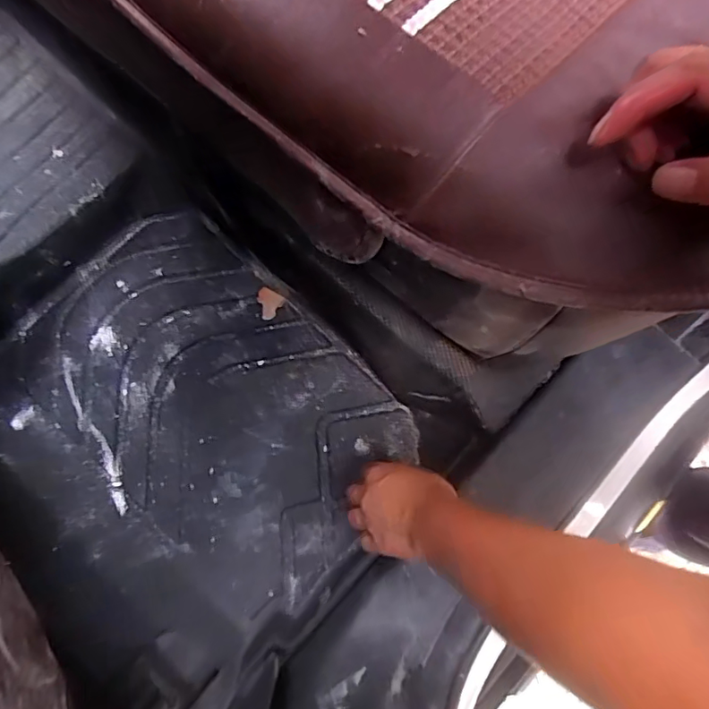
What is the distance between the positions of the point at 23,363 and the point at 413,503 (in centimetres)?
48.2

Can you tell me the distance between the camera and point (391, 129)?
27.5 centimetres

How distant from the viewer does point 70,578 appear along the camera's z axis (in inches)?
21.19

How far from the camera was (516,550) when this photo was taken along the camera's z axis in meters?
0.289

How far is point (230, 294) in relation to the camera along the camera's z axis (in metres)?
0.666

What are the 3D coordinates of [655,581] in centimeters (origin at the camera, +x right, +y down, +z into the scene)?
(12.4, 9.3, 21.9)

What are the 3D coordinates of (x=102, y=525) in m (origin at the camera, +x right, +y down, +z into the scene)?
(-0.273, 0.184, 0.575)

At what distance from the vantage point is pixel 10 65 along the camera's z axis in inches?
24.69

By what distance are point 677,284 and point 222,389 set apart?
49.1 centimetres

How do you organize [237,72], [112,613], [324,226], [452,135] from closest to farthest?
[452,135], [237,72], [324,226], [112,613]

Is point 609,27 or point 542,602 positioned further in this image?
point 609,27

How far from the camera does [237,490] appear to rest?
23.97 inches

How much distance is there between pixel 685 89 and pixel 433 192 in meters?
0.116

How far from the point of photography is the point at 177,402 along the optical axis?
629mm

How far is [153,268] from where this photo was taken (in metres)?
0.650

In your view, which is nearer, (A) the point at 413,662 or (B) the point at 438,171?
(B) the point at 438,171

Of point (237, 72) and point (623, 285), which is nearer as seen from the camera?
point (623, 285)

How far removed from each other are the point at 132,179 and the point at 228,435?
0.323 meters

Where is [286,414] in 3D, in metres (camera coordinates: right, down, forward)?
(-0.080, 0.070, 0.628)

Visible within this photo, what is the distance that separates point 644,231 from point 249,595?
52.3 centimetres

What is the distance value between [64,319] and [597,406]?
597 millimetres

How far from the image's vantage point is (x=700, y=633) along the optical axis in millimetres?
180

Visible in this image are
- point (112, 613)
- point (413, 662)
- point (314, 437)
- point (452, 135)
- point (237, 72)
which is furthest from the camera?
point (314, 437)
